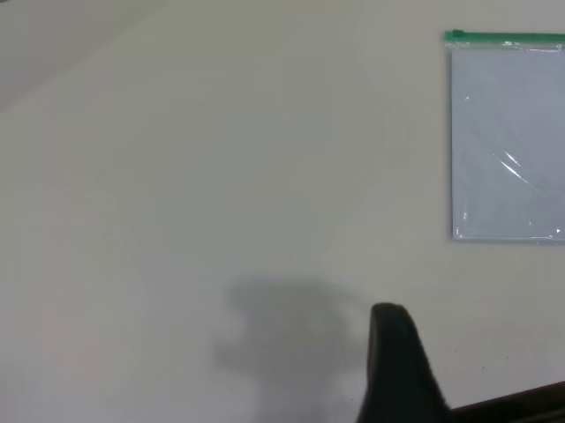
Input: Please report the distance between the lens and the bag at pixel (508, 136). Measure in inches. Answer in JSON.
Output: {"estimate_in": 23.1}
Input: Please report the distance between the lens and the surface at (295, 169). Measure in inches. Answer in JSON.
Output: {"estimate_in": 23.6}
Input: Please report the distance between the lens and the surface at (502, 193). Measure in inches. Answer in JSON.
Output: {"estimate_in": 22.9}
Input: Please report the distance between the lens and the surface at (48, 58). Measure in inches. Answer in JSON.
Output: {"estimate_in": 24.9}
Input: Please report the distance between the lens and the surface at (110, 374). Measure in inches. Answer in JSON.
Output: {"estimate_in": 23.0}
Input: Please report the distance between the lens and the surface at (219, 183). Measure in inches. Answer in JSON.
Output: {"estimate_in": 23.7}
